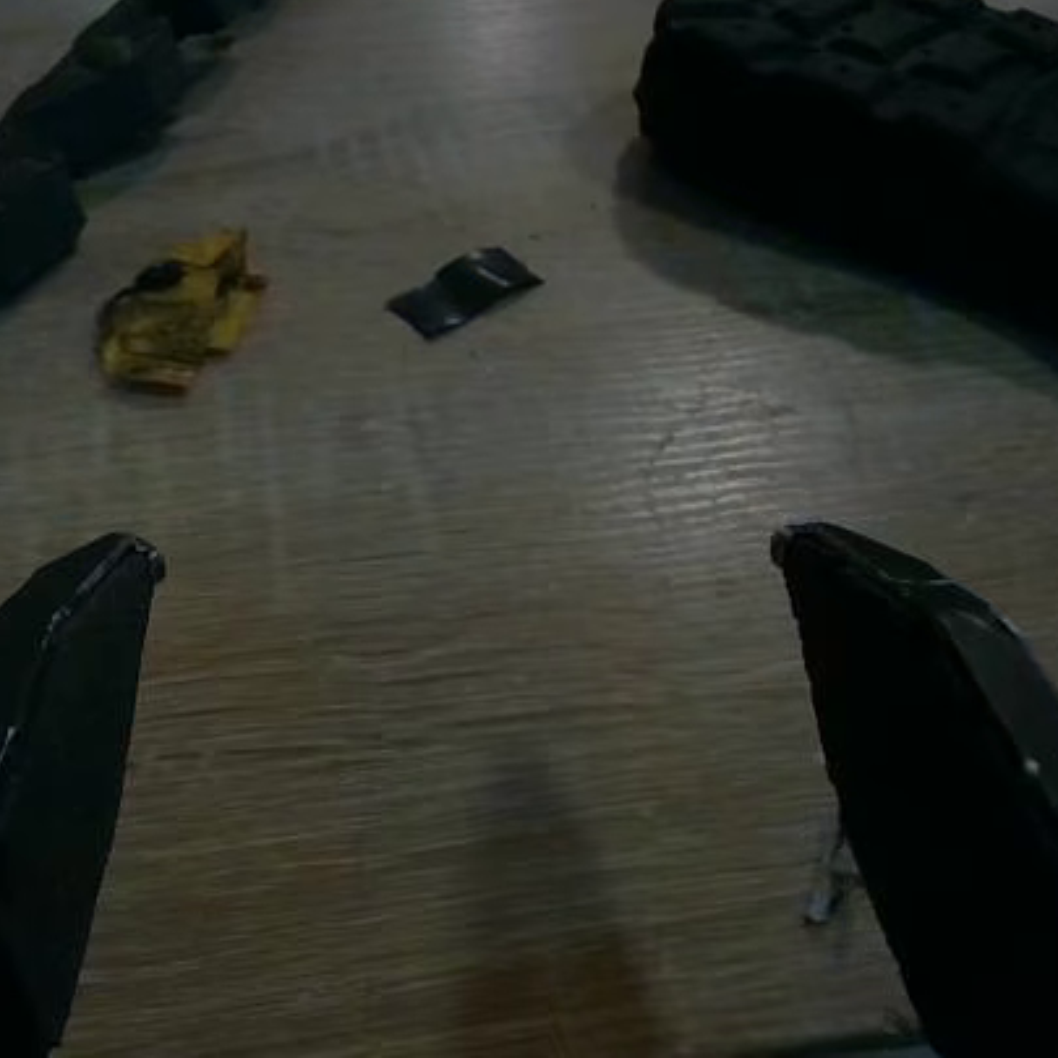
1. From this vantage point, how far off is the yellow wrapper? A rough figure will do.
248 mm
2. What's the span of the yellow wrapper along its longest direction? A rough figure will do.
45 mm
